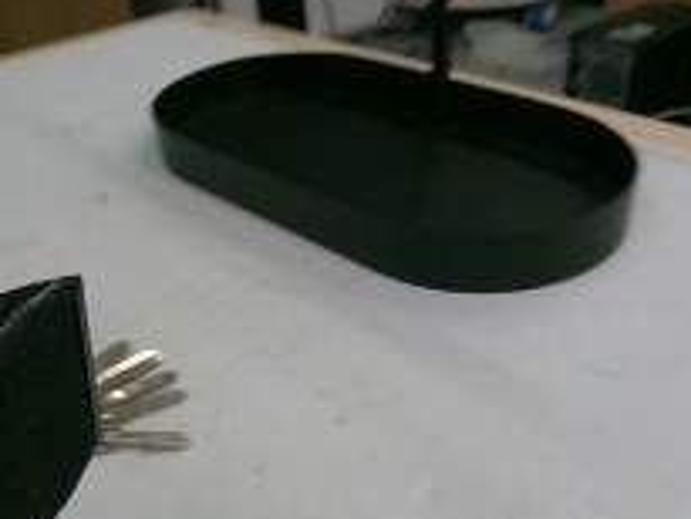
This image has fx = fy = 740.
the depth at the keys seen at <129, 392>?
Approx. 10.6 inches.
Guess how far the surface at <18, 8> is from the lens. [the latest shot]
Approx. 75.1 inches.
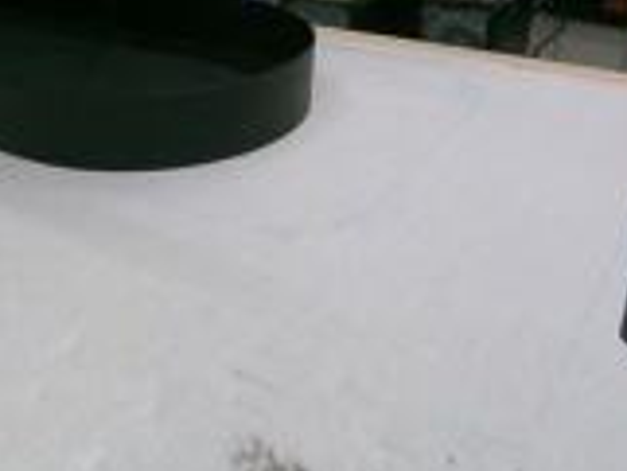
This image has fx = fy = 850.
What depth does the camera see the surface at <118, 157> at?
Approx. 12.1 inches.
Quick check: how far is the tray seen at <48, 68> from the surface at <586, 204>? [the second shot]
Approx. 9.8 inches.
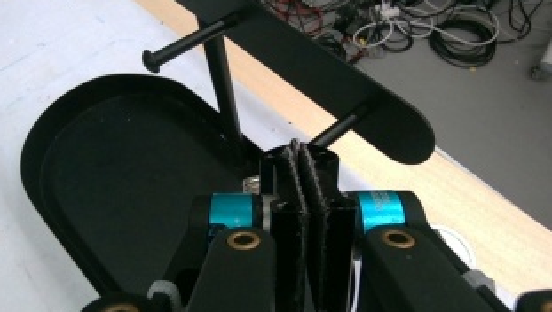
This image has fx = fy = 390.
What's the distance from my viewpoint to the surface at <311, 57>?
Approx. 5.5 inches.
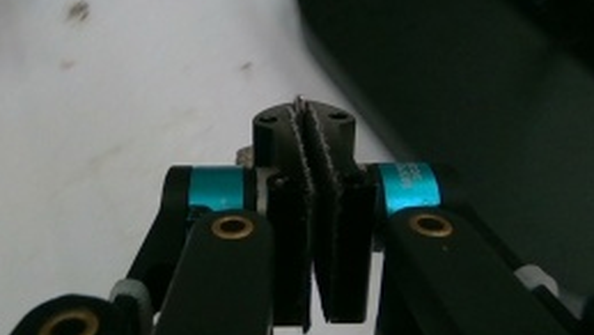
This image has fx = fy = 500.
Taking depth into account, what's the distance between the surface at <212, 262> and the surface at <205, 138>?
Approx. 9.9 inches.
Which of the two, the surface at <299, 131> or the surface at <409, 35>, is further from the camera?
The surface at <409, 35>.
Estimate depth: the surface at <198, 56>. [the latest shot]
Approx. 13.4 inches.
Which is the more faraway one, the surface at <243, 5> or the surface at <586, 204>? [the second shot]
The surface at <243, 5>.
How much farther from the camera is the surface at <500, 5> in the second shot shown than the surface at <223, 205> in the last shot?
67.3 inches.
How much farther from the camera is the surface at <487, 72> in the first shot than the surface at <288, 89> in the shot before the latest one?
82.0 inches.
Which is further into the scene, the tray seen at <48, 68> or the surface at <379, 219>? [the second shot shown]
The tray seen at <48, 68>.
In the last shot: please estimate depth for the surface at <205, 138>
Approx. 12.2 inches.
